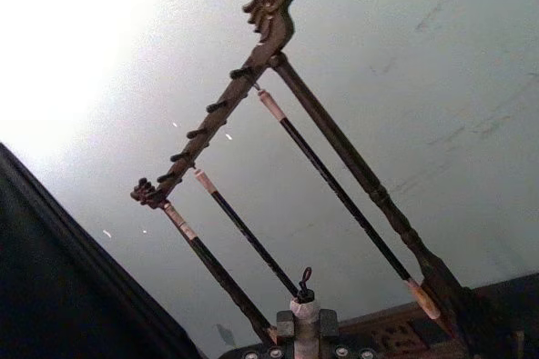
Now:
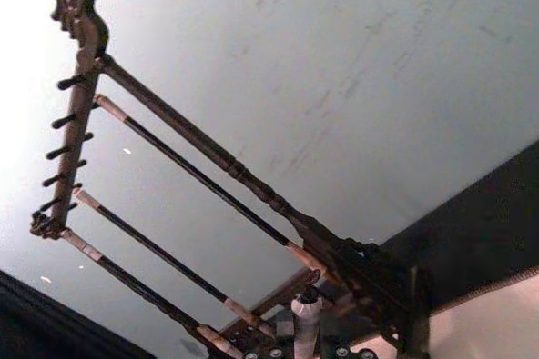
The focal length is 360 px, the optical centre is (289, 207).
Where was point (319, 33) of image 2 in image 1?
[474, 68]
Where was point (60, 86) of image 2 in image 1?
[232, 76]
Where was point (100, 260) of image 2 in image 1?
[194, 240]
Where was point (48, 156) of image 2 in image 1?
[188, 135]
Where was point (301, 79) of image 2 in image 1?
[437, 109]
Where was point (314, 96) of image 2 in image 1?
[445, 129]
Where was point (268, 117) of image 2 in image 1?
[387, 138]
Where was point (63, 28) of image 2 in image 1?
[250, 21]
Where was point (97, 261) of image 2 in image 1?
[190, 240]
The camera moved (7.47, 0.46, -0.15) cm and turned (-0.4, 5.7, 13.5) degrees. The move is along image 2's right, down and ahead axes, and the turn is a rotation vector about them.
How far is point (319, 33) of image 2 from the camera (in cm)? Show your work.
In image 1: (474, 68)
Lens distortion: small
With the camera's turn undone = (474, 68) rotated by (0.4, -5.7, -13.5) degrees = (396, 37)
Disparity in x = 396 − 319 = 77 px
Pixels from centre = 396 − 289 = 107 px
Depth = (focal length × move right − pixels from centre × move ahead) / disparity = (360 × 7.47 − 107 × (-0.15)) / 77 = (2689.2 − (-16.05)) / 77 = 2705.25 / 77 = 35.1 cm
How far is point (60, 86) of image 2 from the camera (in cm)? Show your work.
In image 1: (232, 76)
Lens distortion: small
With the camera's turn undone = (232, 76) rotated by (0.4, -5.7, -13.5) degrees = (164, 91)
Disparity in x = 164 − 60 = 104 px
Pixels from centre = 164 − 289 = -125 px
Depth = (focal length × move right − pixels from centre × move ahead) / disparity = (360 × 7.47 − (-125) × (-0.15)) / 104 = (2689.2 − 18.75) / 104 = 2670.45 / 104 = 25.7 cm
